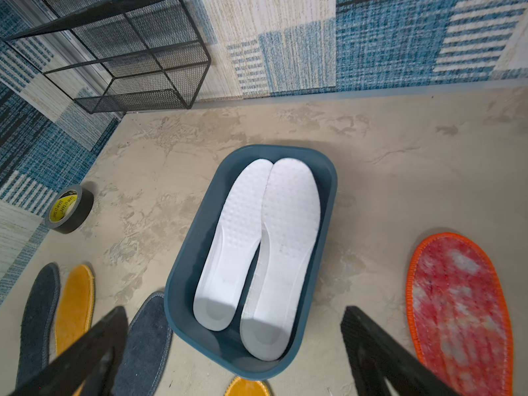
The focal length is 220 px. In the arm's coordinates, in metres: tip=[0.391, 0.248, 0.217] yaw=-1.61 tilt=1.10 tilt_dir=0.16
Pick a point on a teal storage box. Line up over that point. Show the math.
Teal storage box: at (220, 345)
Where the gripper would land: (291, 343)
Error right in the picture ≈ -0.082 m
Error up in the picture ≈ 0.000 m
Picture right, in the arm's axes = (cos(yaw), sin(yaw)) = (cos(-1.61), sin(-1.61)) = (-0.039, -0.999)
Picture up, in the arm's axes = (-sin(yaw), cos(yaw)) = (0.999, -0.039)
Move = error right · picture right + error up · picture up = -0.082 · (-0.039, -0.999) + 0.000 · (0.999, -0.039) = (0.003, 0.082) m
Goal = tip + move = (0.391, 0.248) + (0.003, 0.082) = (0.394, 0.330) m
Length of the move = √(0.003² + 0.082²) = 0.082 m
Lined up before moving (within 0.02 m)? 0.082 ≥ 0.02, so no
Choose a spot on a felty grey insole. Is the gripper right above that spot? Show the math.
Felty grey insole: at (148, 343)
Where the gripper would land: (291, 343)
Error right in the picture ≈ -0.208 m
Error up in the picture ≈ 0.006 m
Picture right, in the arm's axes = (cos(yaw), sin(yaw)) = (cos(-1.61), sin(-1.61)) = (-0.039, -0.999)
Picture up, in the arm's axes = (-sin(yaw), cos(yaw)) = (0.999, -0.039)
Move = error right · picture right + error up · picture up = -0.208 · (-0.039, -0.999) + 0.006 · (0.999, -0.039) = (0.014, 0.208) m
Goal = tip + move = (0.391, 0.248) + (0.014, 0.208) = (0.405, 0.456) m
Length of the move = √(0.014² + 0.208²) = 0.208 m
Lined up (within 0.02 m)? 0.208 ≥ 0.02, so no
